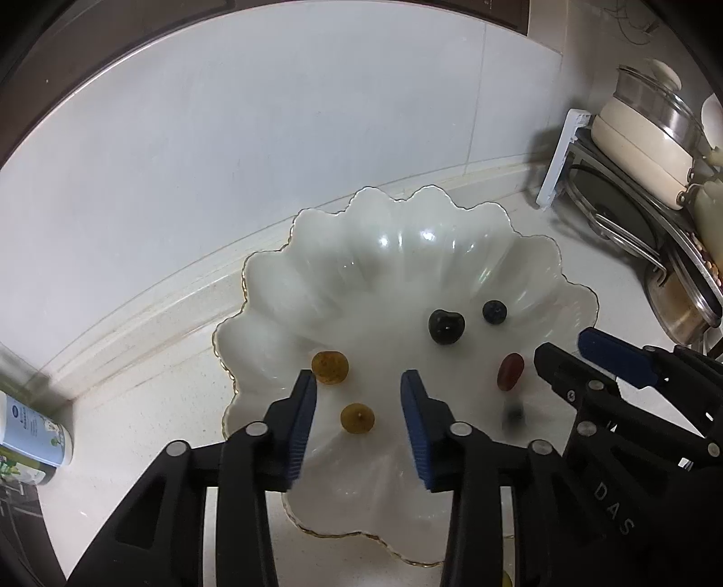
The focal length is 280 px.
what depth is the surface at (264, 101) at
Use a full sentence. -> From the viewpoint of this photo, the surface at (264, 101) is 14.4cm away.
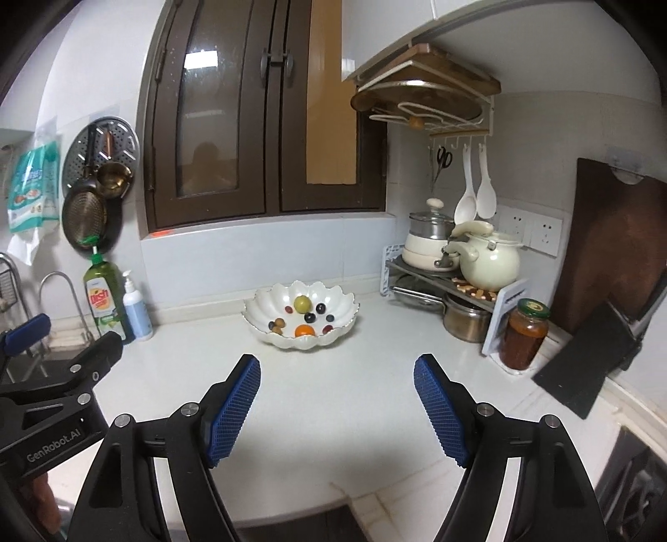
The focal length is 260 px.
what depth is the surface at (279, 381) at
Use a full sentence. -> From the viewpoint of this photo, the surface at (279, 381) is 46.3cm away.
